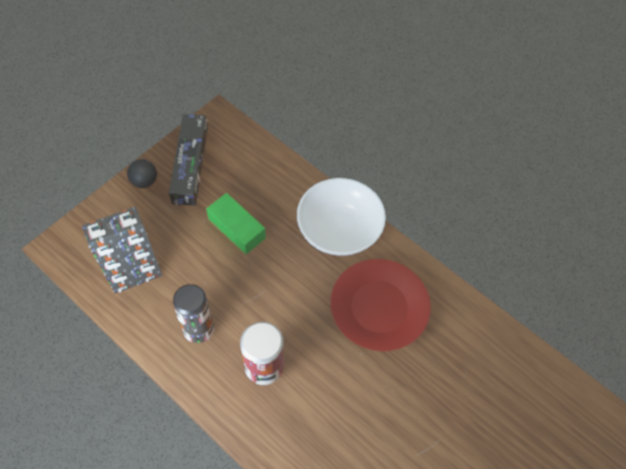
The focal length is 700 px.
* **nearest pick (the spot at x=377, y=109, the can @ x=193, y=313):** The can @ x=193, y=313.
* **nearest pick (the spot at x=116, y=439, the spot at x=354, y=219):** The spot at x=354, y=219.
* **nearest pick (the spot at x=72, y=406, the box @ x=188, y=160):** The box @ x=188, y=160.
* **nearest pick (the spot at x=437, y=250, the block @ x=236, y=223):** The block @ x=236, y=223.
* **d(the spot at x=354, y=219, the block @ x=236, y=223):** 0.7 feet.
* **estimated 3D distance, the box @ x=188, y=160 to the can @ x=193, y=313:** 1.2 feet.
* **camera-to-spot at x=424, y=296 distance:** 4.1 feet.
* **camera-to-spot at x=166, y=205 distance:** 4.4 feet.
